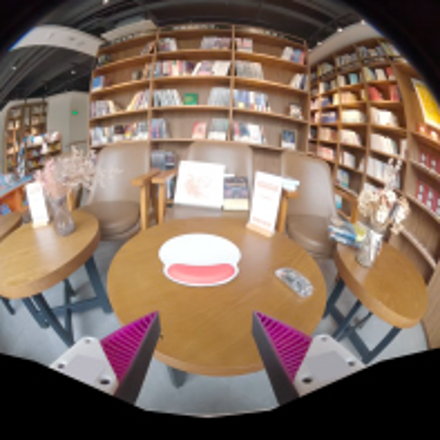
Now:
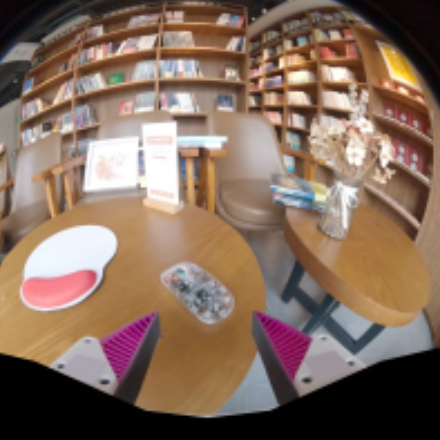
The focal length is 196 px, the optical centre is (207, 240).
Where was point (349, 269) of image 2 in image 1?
[370, 284]
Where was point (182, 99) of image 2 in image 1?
[252, 130]
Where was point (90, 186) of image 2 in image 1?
[179, 199]
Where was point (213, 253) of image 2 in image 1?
[298, 265]
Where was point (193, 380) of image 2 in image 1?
[297, 321]
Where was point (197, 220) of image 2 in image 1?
[285, 243]
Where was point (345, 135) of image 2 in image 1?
[378, 201]
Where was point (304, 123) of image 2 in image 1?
[354, 163]
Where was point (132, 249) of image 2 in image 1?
[251, 255]
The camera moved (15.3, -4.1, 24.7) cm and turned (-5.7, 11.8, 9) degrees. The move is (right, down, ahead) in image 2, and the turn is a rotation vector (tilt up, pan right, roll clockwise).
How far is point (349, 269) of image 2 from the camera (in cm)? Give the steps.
Same point in image 1: (370, 284)
Lens distortion: too large to triangulate
Estimated depth ≈ 31.8 cm
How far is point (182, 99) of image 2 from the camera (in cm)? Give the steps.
Same point in image 1: (252, 130)
Lens distortion: too large to triangulate
Estimated depth ≈ 150.1 cm
